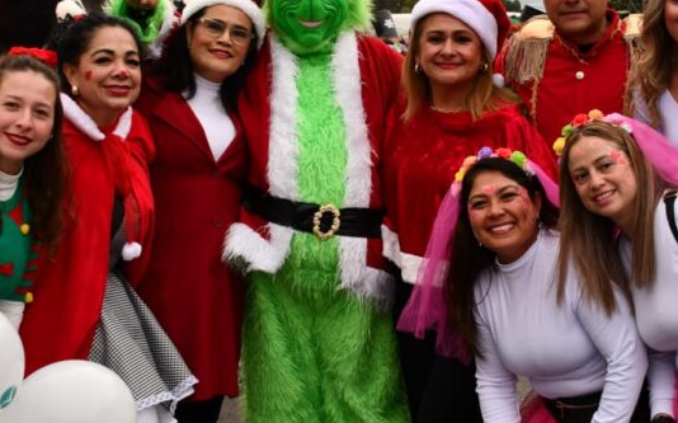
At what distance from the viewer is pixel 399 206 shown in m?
4.15

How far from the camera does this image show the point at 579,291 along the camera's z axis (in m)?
3.54

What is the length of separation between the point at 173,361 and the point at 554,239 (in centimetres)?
123

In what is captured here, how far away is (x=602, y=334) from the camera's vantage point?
3.52 metres

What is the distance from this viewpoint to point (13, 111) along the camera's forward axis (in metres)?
3.47

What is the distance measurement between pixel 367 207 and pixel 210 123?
585 mm

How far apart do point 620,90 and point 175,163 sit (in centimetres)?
150

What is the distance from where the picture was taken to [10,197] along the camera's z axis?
355 centimetres

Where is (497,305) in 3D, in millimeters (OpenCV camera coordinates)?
(473, 282, 3723)

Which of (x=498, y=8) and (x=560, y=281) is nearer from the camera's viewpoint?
(x=560, y=281)

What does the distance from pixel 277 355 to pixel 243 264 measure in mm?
331

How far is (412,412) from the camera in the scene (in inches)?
168

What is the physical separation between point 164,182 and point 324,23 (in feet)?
2.46

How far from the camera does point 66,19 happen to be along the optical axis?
4.19 m

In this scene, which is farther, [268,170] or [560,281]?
[268,170]

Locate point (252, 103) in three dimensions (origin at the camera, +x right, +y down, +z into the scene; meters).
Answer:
(-0.29, -0.36, 4.27)

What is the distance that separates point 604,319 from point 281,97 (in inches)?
54.4

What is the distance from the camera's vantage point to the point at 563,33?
14.2 ft

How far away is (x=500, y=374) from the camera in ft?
12.4

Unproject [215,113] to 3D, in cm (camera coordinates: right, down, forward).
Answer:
(-41, -32, 423)
